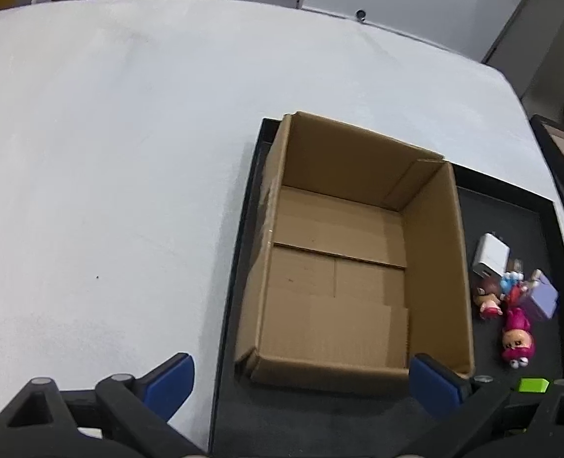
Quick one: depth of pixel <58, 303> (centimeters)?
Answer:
26.2 centimeters.
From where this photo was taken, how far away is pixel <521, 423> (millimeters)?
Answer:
74 millimeters.
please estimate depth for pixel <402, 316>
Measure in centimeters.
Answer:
29.2 centimeters.
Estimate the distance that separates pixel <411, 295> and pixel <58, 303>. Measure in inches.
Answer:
11.7 inches.
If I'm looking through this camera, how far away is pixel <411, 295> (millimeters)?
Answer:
295 millimeters.
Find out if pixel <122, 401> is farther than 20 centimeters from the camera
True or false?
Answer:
False.
